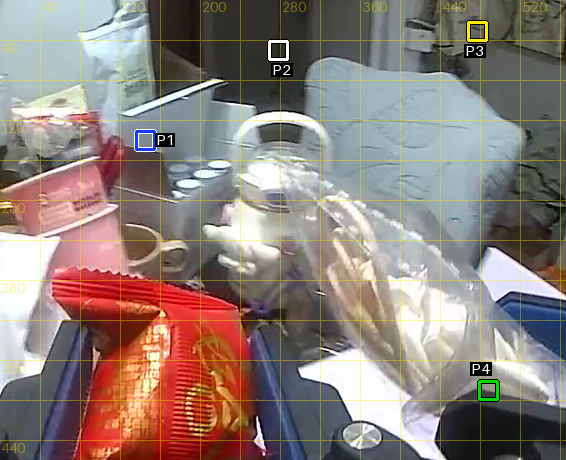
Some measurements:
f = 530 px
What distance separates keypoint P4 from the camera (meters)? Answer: About 0.101 m.
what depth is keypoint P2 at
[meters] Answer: About 3.108 m.
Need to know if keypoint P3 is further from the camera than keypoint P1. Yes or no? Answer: Yes.
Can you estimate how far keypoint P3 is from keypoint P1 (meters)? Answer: About 1.969 m.
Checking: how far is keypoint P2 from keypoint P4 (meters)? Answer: About 3.213 m.
